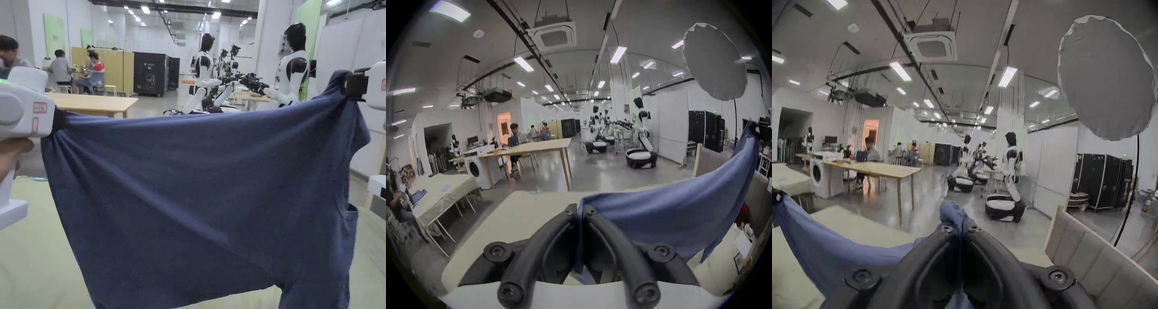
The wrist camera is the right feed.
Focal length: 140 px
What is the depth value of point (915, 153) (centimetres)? 644.1
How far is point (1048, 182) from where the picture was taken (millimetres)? 2454
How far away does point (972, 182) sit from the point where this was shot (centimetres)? 371.7
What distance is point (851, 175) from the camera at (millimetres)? 3015
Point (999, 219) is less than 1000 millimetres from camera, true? No
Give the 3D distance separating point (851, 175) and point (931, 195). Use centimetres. 238.0
